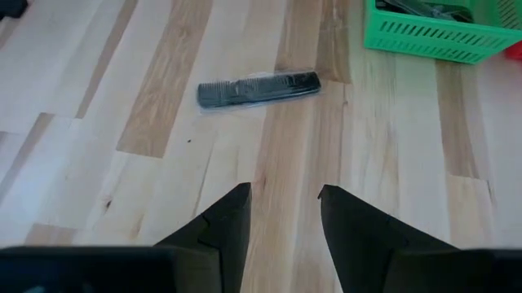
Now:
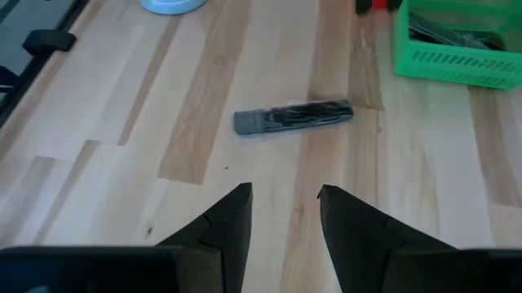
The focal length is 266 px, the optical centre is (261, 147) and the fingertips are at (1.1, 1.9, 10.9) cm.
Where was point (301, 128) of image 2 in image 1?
[267, 100]
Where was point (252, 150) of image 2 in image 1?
[216, 123]
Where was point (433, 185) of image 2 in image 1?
[395, 158]
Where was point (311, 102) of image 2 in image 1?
[279, 74]
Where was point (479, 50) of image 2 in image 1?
[444, 22]
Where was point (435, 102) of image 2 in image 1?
[402, 75]
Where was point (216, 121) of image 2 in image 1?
[179, 94]
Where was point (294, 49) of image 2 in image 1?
[263, 19]
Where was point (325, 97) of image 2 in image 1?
[292, 69]
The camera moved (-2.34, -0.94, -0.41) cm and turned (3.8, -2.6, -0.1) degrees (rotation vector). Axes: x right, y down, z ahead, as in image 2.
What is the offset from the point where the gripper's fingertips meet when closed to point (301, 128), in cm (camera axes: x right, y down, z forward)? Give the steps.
Match in image 1: (267, 100)
Lens distortion: small
Without the rotation = (267, 100) rotated by (-3.8, 2.6, 0.1) degrees = (279, 118)
Parallax in x = 279 - 301 = -22 px
Pixels from centre = 279 - 261 = 18 px
Depth = (focal length × move right - pixels from centre × move ahead) / parallax = (266 × (-2.34) - 18 × (-0.41)) / (-22) = (-622.44 - (-7.38)) / (-22) = -615.06 / (-22) = 28.0 cm
Right of the camera = (x - centre x) × depth / focal length = (301 - 261) × 28.0 / 266 = 4.2 cm
Down from the camera = (y - centre y) × depth / focal length = (128 - 147) × 28.0 / 266 = -2.0 cm
Offset = (right, down, depth) - fingertips = (4.2, -2.0, 28.0) - (1.1, 1.9, 10.9) = (3.1, -3.9, 17.1) cm
Between the fingers? no
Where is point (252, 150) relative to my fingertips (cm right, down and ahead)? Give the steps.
Match in image 1: (216, 123)
Lens distortion: small
Without the rotation = (216, 123) rotated by (-3.8, 2.6, 0.1) degrees = (229, 141)
Parallax in x = 229 - 252 = -23 px
Pixels from centre = 229 - 261 = -32 px
Depth = (focal length × move right - pixels from centre × move ahead) / parallax = (266 × (-2.34) - (-32) × (-0.41)) / (-23) = (-622.44 - 13.12) / (-23) = -635.56 / (-23) = 27.6 cm
Right of the camera = (x - centre x) × depth / focal length = (252 - 261) × 27.6 / 266 = -0.9 cm
Down from the camera = (y - centre y) × depth / focal length = (150 - 147) × 27.6 / 266 = 0.3 cm
Offset = (right, down, depth) - fingertips = (-0.9, 0.3, 27.6) - (1.1, 1.9, 10.9) = (-2.0, -1.6, 16.7) cm
Between the fingers? no
